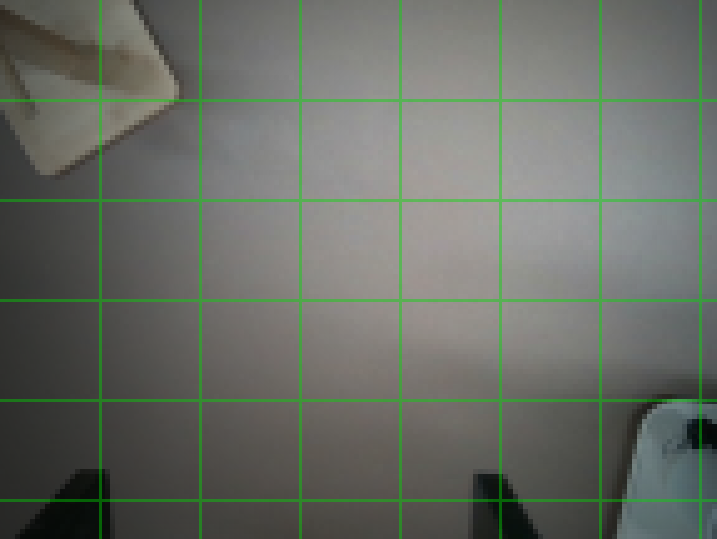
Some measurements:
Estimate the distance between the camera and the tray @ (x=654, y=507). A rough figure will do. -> Looks like 59 centimeters.
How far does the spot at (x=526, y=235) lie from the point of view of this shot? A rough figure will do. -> Approximately 57 centimeters.
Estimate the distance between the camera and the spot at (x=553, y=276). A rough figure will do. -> I'd say 57 centimeters.
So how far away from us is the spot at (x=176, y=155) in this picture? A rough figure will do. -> Its depth is about 58 centimeters.
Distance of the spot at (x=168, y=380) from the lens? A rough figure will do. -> Its depth is about 60 centimeters.
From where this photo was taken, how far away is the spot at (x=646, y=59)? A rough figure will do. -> Maybe 55 centimeters.
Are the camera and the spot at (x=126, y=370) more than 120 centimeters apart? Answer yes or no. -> no
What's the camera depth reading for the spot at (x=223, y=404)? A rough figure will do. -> Looks like 60 centimeters.
